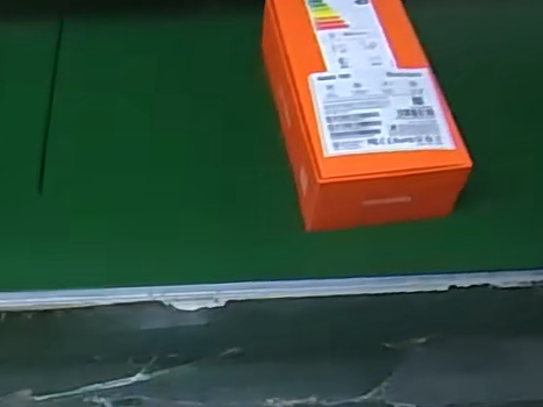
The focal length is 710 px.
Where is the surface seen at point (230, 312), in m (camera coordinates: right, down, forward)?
(-0.026, 0.067, 0.433)

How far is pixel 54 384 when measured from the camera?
0.398 meters

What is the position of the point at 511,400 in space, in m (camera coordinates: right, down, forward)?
(0.140, 0.116, 0.425)

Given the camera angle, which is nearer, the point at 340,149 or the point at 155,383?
the point at 155,383

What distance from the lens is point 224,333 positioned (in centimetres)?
42.6

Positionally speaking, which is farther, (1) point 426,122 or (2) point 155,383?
(1) point 426,122

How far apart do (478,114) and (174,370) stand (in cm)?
117.9

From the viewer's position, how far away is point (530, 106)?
133.7cm

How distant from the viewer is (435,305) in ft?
1.472

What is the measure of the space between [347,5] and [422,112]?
0.114 metres

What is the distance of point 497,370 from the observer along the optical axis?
1.440 ft

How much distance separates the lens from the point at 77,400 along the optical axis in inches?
15.55

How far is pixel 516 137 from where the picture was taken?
1.316m

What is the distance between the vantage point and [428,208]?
0.481 metres

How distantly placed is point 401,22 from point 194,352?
0.289 m

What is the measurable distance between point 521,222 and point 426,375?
2.988ft

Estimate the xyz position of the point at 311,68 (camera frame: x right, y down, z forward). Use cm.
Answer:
(2.7, -9.4, 49.6)

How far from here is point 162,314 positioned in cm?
42.6

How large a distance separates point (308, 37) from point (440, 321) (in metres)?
0.219

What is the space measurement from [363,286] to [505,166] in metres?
0.914

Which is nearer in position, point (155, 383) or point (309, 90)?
point (155, 383)
